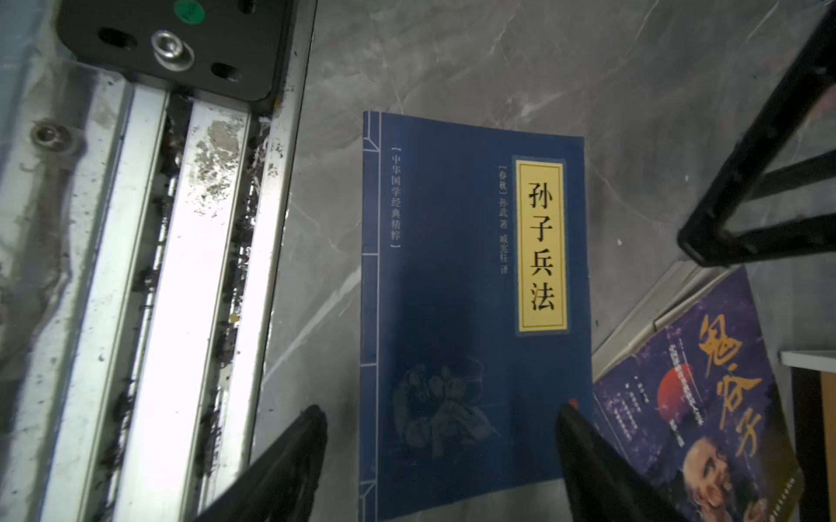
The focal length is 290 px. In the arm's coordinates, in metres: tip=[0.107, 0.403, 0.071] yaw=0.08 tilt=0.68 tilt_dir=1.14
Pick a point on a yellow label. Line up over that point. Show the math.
Yellow label: pixel (542, 246)
Spot straight below the gripper: (393, 375)
Error right in the picture: about 0.084 m
Error up in the picture: about 0.062 m
Picture right, in the arm's axes = (cos(yaw), sin(yaw)) = (cos(0.08), sin(0.08)) = (0.997, 0.080)
Picture up, in the arm's axes = (-sin(yaw), cos(yaw)) = (-0.080, 0.997)
Move = error right * picture right + error up * picture up = 0.084 * (0.997, 0.080) + 0.062 * (-0.080, 0.997) = (0.079, 0.069) m
Target = tip + move = (0.107, 0.403) + (0.079, 0.069) = (0.186, 0.472) m
Distance to move = sqrt(0.079^2 + 0.069^2) = 0.105 m
Lined up before moving (within 0.02 m)? 0.105 >= 0.02, so no
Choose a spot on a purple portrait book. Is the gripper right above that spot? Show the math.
Purple portrait book: pixel (706, 407)
Spot straight below the gripper: (393, 375)
Error right in the picture: about 0.224 m
Error up in the picture: about -0.040 m
Picture right, in the arm's axes = (cos(yaw), sin(yaw)) = (cos(0.08), sin(0.08)) = (0.997, 0.080)
Picture up, in the arm's axes = (-sin(yaw), cos(yaw)) = (-0.080, 0.997)
Move = error right * picture right + error up * picture up = 0.224 * (0.997, 0.080) + (-0.040) * (-0.080, 0.997) = (0.227, -0.022) m
Target = tip + move = (0.107, 0.403) + (0.227, -0.022) = (0.334, 0.381) m
Distance to move = sqrt(0.227^2 + (-0.022)^2) = 0.228 m
Lined up (within 0.02 m)? 0.228 >= 0.02, so no
